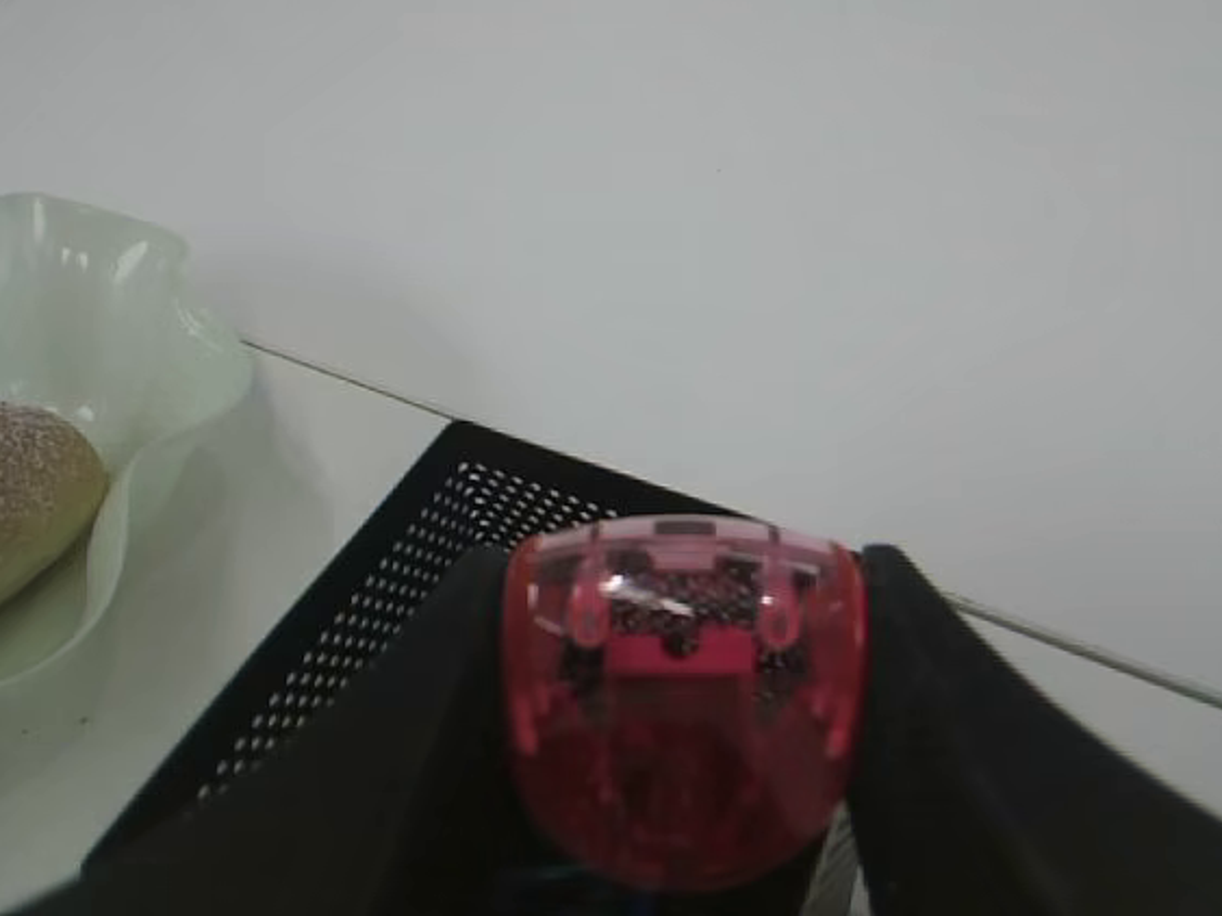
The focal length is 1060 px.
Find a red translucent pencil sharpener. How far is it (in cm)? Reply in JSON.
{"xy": [682, 708], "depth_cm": 9.7}
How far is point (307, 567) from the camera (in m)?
0.282
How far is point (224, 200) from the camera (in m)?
0.424
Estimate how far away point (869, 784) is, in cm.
10.3
